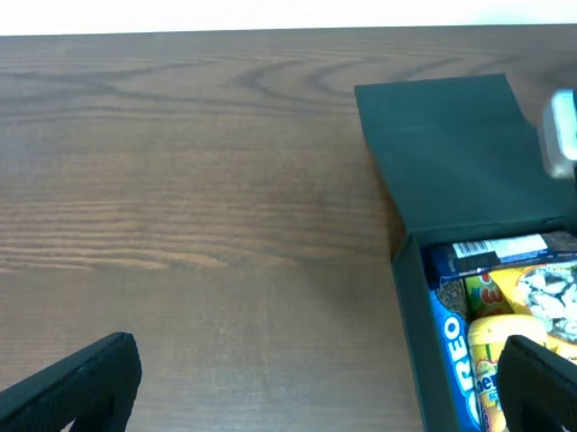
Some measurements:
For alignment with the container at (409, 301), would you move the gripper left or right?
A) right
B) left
A)
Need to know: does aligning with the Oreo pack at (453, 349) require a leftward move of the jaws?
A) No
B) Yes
A)
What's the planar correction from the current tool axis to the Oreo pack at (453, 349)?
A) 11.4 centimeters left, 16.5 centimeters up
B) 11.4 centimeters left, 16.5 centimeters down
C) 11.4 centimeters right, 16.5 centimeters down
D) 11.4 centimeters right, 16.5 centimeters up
C)
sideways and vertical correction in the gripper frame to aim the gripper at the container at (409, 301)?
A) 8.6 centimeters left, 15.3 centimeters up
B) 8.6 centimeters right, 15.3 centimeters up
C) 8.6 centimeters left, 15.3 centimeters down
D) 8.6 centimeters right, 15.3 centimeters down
D)
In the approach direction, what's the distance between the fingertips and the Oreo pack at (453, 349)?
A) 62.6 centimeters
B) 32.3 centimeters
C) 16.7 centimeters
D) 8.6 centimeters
C)
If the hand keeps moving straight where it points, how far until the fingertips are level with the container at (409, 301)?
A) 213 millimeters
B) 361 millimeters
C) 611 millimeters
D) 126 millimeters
A)
